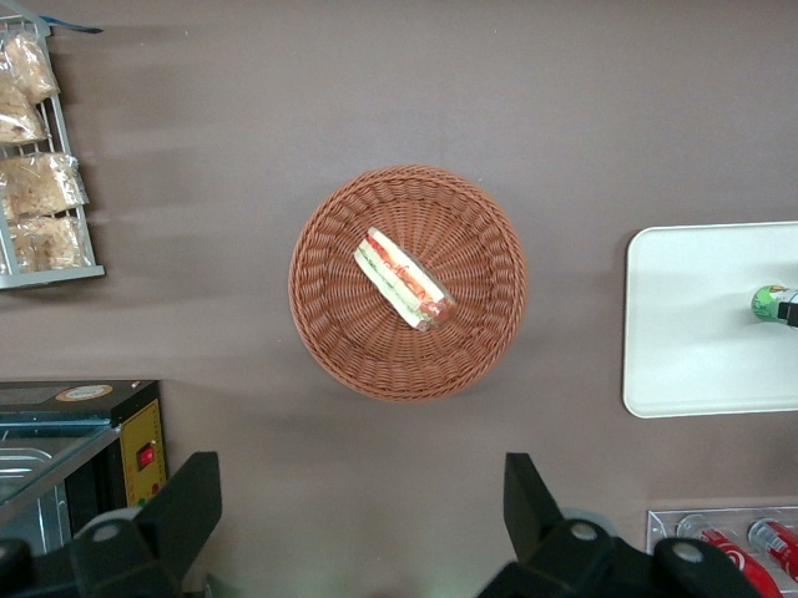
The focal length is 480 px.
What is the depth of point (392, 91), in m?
0.587
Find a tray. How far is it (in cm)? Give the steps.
Position in the image: (697, 324)
Endpoints: (710, 226), (710, 414)
Span in pixels = 414 - 226 = 188 px
True span ≈ 25.4 cm
Distance = focal length · true span / span in pixels = 480 · 25.4 / 188 = 64.9 cm
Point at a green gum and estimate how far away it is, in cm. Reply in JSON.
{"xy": [772, 303], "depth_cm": 59.7}
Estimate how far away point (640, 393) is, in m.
0.649
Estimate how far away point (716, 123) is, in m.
0.598
